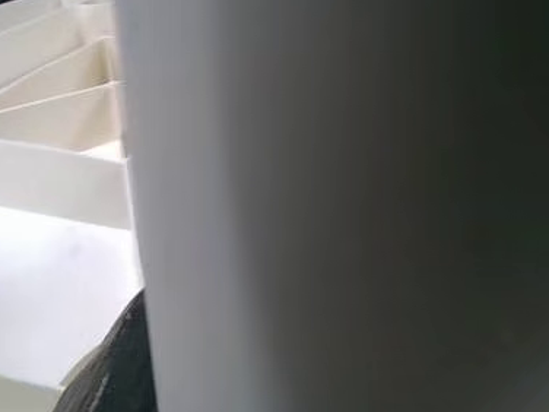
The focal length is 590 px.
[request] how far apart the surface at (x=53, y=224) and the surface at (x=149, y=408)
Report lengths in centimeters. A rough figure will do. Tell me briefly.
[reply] Around 22 centimeters.
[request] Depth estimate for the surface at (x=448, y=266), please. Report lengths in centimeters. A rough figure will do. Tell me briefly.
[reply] Around 5 centimeters.
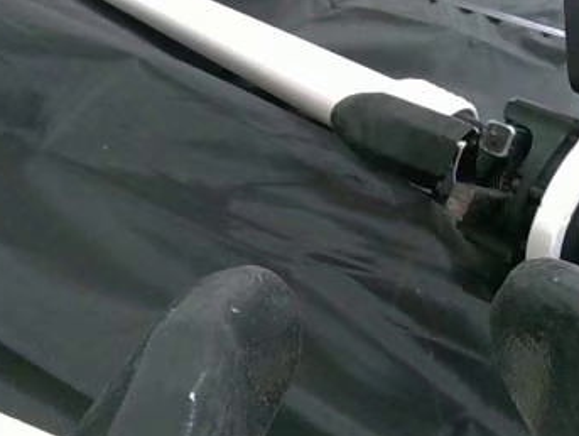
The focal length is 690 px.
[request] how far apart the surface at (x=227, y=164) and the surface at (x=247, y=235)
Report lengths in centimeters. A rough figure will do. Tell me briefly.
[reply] Around 5 centimeters.
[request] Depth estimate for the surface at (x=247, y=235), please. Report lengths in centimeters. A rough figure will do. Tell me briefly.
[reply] Around 29 centimeters.
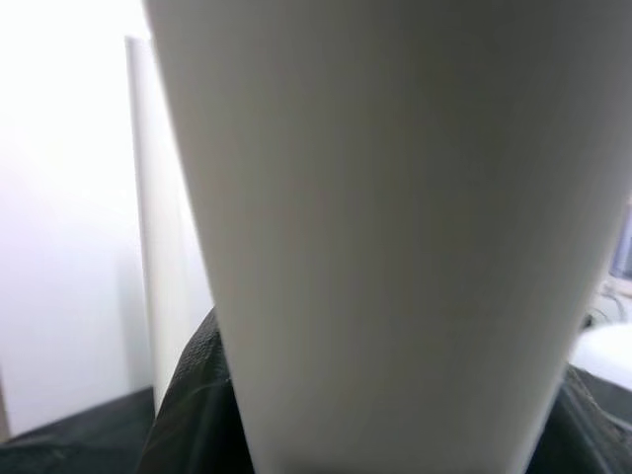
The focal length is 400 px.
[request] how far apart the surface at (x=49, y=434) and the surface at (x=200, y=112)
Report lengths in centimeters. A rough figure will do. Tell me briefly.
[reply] Around 53 centimeters.
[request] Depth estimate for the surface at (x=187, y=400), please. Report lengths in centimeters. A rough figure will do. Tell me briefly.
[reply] Around 6 centimeters.
